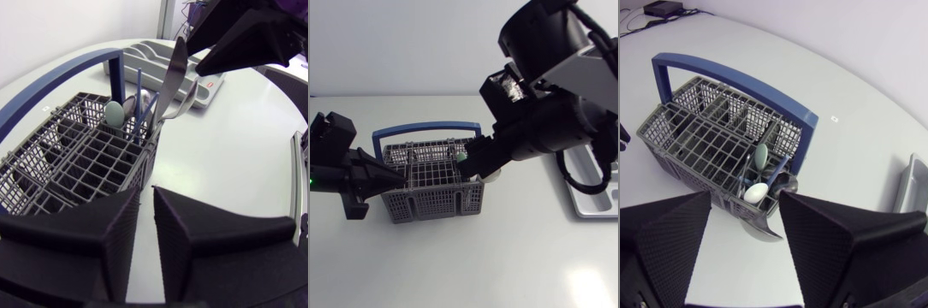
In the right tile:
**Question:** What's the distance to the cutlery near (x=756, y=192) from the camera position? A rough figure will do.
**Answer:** 8 in

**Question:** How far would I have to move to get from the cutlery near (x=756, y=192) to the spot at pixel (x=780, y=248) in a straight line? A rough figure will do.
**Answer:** 6 in

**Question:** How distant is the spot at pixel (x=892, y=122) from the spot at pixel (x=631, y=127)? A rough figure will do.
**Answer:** 28 in

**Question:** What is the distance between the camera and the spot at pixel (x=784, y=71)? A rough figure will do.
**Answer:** 21 in

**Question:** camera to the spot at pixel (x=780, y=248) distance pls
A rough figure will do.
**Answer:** 12 in

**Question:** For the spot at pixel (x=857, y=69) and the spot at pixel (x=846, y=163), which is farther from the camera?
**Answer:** The spot at pixel (x=857, y=69)

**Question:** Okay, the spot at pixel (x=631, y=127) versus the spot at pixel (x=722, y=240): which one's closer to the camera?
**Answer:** The spot at pixel (x=722, y=240)

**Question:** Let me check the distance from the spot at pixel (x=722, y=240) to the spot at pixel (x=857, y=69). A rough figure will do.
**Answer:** 26 in

